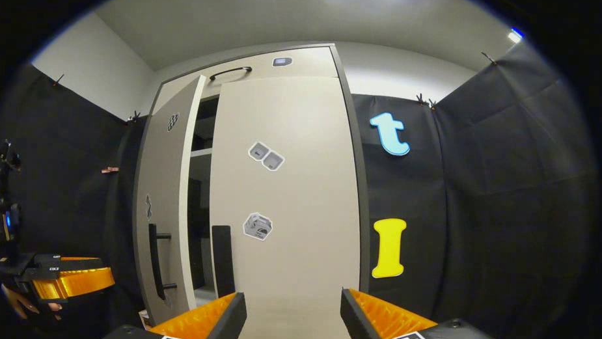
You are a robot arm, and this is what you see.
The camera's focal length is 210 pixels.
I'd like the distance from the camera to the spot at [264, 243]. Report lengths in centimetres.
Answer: approximately 30.0 cm
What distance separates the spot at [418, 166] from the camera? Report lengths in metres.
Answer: approximately 0.937 m
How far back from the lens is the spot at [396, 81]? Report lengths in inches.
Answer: approximately 49.9 in
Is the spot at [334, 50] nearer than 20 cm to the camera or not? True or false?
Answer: false
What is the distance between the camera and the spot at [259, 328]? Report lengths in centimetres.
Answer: approximately 25.4 cm
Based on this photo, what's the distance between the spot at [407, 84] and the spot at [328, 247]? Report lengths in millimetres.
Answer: approximately 1493 mm
